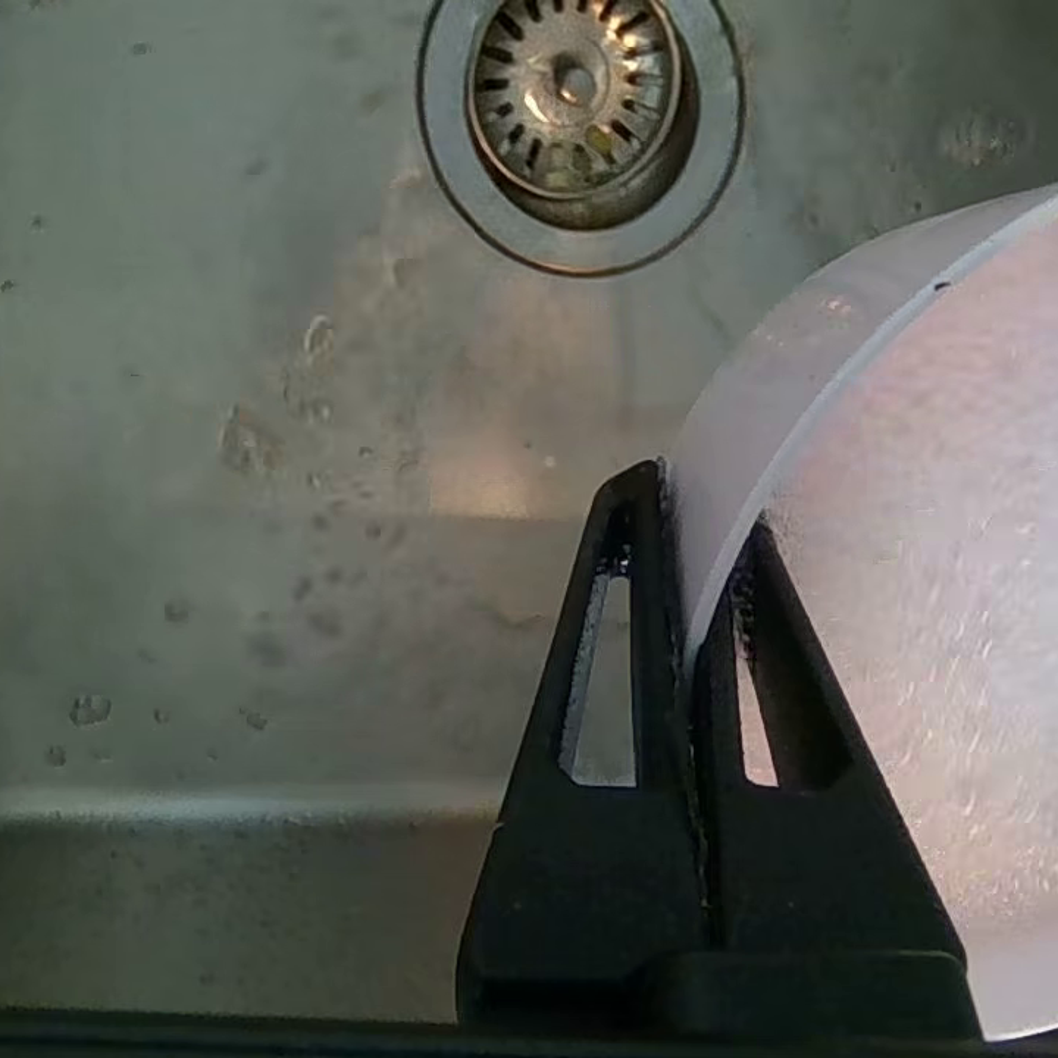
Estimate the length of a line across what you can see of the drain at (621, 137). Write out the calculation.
Actual size ≈ 11.2 cm
Edges: (425, 137), (738, 137)
Size in the image = 738 - 425 = 313 px
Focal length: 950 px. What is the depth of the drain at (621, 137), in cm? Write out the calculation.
Distance from the camera = focal length * actual size / size in the image = 950 * 11.2 / 313 = 34.0 cm
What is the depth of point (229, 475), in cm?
32.9
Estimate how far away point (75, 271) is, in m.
0.299
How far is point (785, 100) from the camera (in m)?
0.341
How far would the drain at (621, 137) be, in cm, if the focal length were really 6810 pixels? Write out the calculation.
Distance from the camera = focal length * actual size / size in the image = 6810 * 11.2 / 313 = 243.7 cm
